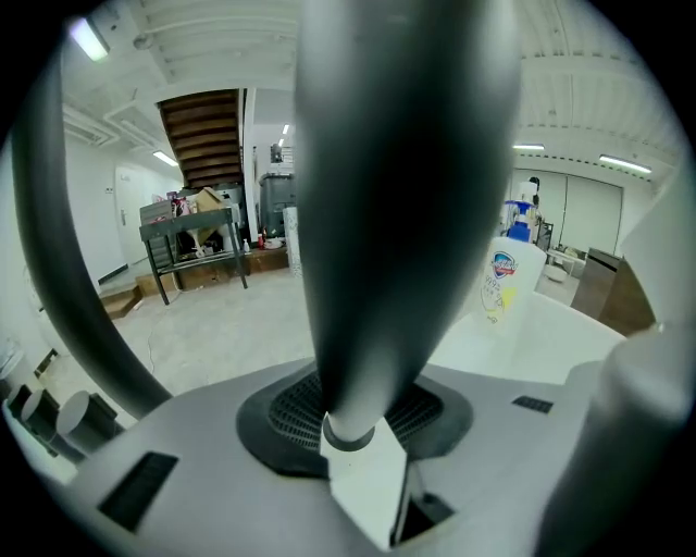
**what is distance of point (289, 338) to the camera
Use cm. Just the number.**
97.3

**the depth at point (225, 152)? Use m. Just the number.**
2.169

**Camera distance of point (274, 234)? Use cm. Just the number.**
219.0

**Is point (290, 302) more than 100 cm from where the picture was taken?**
yep

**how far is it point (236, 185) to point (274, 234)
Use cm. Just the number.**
133.1

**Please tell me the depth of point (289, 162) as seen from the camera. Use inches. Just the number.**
258.2

